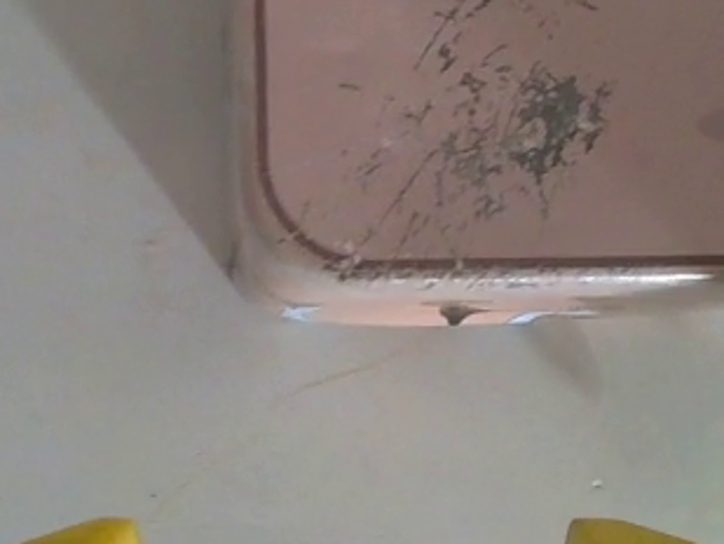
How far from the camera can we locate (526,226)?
12.7 centimetres

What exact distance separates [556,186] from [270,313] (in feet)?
0.296

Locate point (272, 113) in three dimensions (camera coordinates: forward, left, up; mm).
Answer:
(122, 12, 21)

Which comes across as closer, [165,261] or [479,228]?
[479,228]

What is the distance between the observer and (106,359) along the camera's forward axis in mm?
196

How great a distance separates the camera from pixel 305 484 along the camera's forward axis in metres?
0.201

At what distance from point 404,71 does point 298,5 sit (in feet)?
0.056

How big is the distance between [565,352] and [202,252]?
3.40 inches

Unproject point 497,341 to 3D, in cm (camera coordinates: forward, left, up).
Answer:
(21.3, -3.1, -1.6)

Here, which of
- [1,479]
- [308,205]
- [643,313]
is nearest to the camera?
[308,205]

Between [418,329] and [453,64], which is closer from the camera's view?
[453,64]

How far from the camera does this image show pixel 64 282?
0.195 m

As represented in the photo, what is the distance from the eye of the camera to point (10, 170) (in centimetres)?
19.5

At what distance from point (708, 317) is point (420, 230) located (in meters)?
0.126

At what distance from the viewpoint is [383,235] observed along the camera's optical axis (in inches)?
4.84

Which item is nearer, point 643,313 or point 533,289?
point 533,289

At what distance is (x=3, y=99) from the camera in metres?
0.197

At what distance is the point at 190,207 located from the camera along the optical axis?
0.663 feet

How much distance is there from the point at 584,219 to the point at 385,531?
101mm

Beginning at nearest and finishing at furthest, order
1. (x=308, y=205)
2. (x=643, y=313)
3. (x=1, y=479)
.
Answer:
(x=308, y=205) < (x=1, y=479) < (x=643, y=313)

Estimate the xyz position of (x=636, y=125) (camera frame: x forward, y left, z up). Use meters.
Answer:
(0.132, -0.039, 0.021)

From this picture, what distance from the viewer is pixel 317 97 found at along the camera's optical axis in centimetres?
12.3

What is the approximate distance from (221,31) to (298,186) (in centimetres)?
9.9
